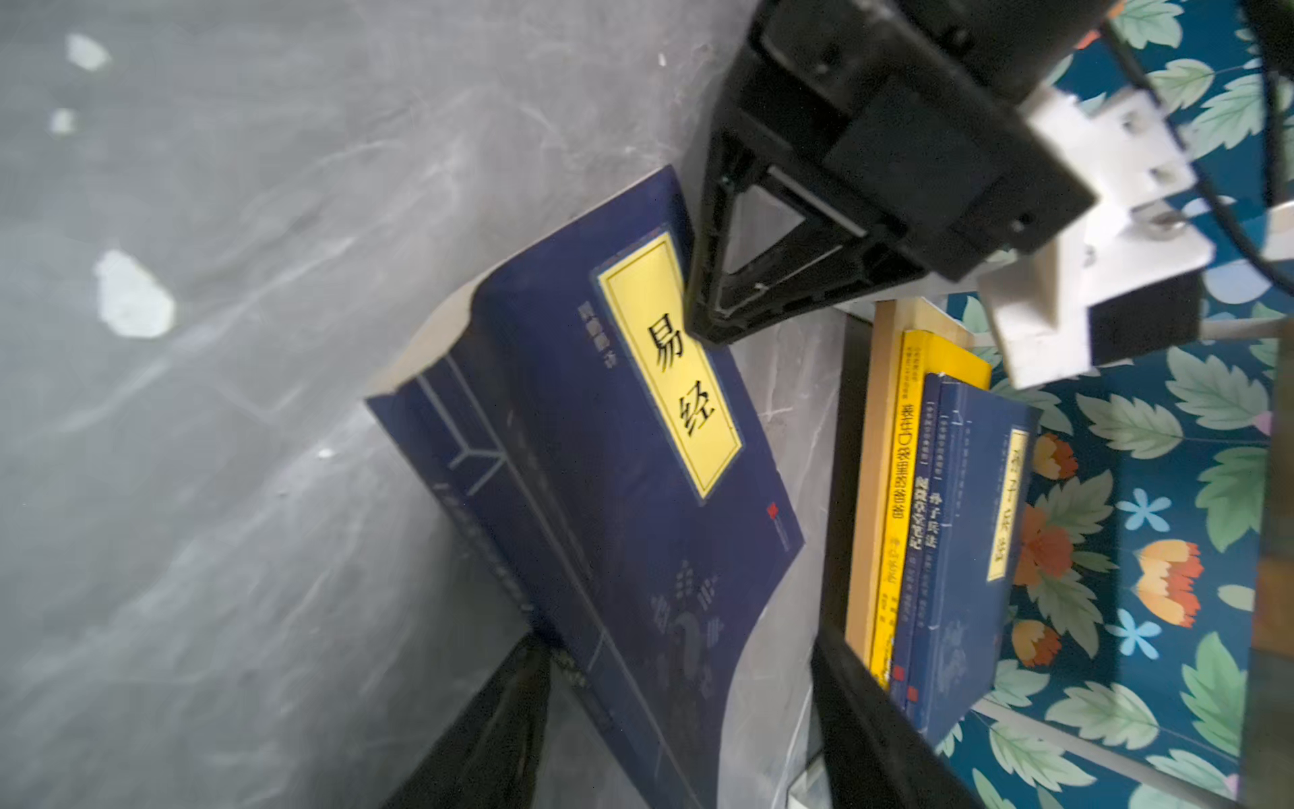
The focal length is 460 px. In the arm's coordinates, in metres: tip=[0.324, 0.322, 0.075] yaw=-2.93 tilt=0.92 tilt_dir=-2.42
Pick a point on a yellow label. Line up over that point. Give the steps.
Yellow label: at (640, 284)
Spot straight below the gripper: (670, 650)
Error right in the image ≈ 0.041 m (measured parallel to the ground, though from here the point appears left of the landing spot)
Error up in the image ≈ 0.079 m
Image right, in the arm's axes = (cos(yaw), sin(yaw)) = (cos(-2.93), sin(-2.93)) = (-0.978, -0.210)
Image up, in the arm's axes = (-sin(yaw), cos(yaw)) = (0.210, -0.978)
Move = error right × image right + error up × image up = 0.041 × (-0.978, -0.210) + 0.079 × (0.210, -0.978) = (-0.024, -0.086) m
Target = tip + move = (0.324, 0.322) + (-0.024, -0.086) = (0.300, 0.236) m
Length of the move = √((-0.024)² + (-0.086)²) = 0.089 m
Lined up before the move (within 0.02 m)? 0.089 ≥ 0.02, so no
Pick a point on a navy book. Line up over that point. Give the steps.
Navy book: at (900, 658)
Spot straight below the gripper: (670, 650)
Error right in the image ≈ 0.181 m
Error up in the image ≈ -0.089 m
Image right, in the arm's axes = (cos(yaw), sin(yaw)) = (cos(-2.93), sin(-2.93)) = (-0.978, -0.210)
Image up, in the arm's axes = (-sin(yaw), cos(yaw)) = (0.210, -0.978)
Move = error right × image right + error up × image up = 0.181 × (-0.978, -0.210) + (-0.089) × (0.210, -0.978) = (-0.196, 0.049) m
Target = tip + move = (0.324, 0.322) + (-0.196, 0.049) = (0.128, 0.371) m
Length of the move = √((-0.196)² + 0.049²) = 0.202 m
Lined up before the move (within 0.02 m)? 0.202 ≥ 0.02, so no
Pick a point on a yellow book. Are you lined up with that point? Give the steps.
Yellow book: at (932, 355)
Spot straight below the gripper: (670, 650)
Error right in the image ≈ 0.213 m
Error up in the image ≈ 0.058 m
Image right, in the arm's axes = (cos(yaw), sin(yaw)) = (cos(-2.93), sin(-2.93)) = (-0.978, -0.210)
Image up, in the arm's axes = (-sin(yaw), cos(yaw)) = (0.210, -0.978)
Move = error right × image right + error up × image up = 0.213 × (-0.978, -0.210) + 0.058 × (0.210, -0.978) = (-0.196, -0.101) m
Target = tip + move = (0.324, 0.322) + (-0.196, -0.101) = (0.128, 0.221) m
Length of the move = √((-0.196)² + (-0.101)²) = 0.220 m
Lined up (within 0.02 m)? 0.220 ≥ 0.02, so no
